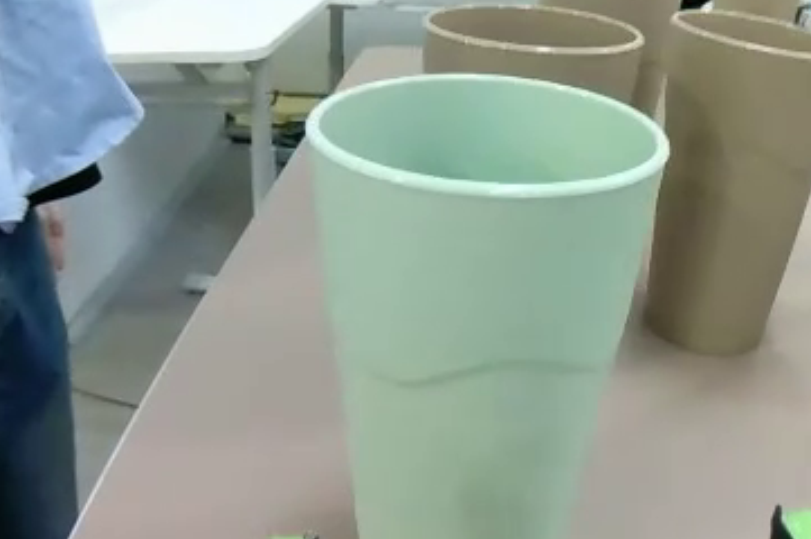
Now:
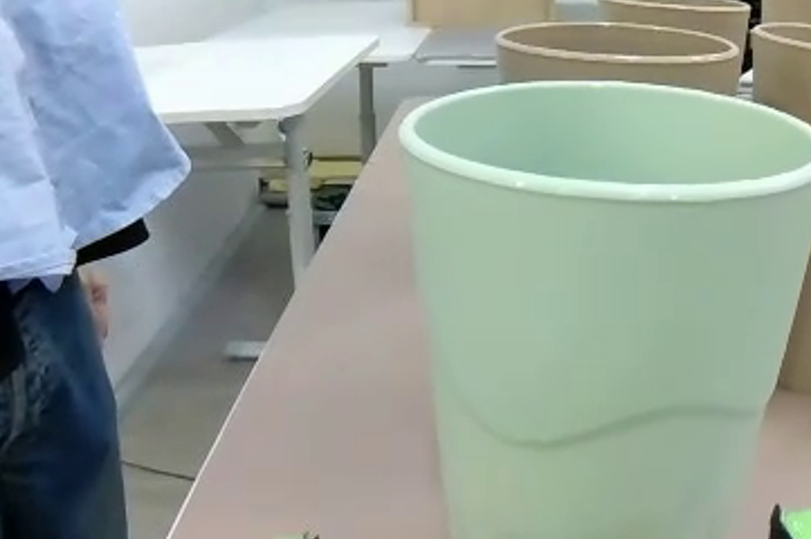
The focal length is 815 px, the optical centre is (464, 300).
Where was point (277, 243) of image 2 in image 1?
[239, 176]
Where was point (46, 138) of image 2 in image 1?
[7, 87]
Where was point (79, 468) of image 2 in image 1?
[30, 398]
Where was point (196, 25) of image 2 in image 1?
out of view
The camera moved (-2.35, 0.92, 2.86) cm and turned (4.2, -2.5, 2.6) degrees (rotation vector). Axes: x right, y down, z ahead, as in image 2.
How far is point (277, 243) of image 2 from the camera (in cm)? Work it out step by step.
In image 1: (239, 176)
Lens distortion: small
Corrected for the turn = (239, 176) rotated by (-4.2, 2.5, -2.6) degrees = (275, 247)
Parallax in y = 247 - 243 = 4 px, too small to triangulate
Estimated depth: about 297.8 cm
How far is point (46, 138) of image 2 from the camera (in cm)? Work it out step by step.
In image 1: (7, 87)
Lens distortion: too large to triangulate
Estimated depth: about 44.2 cm
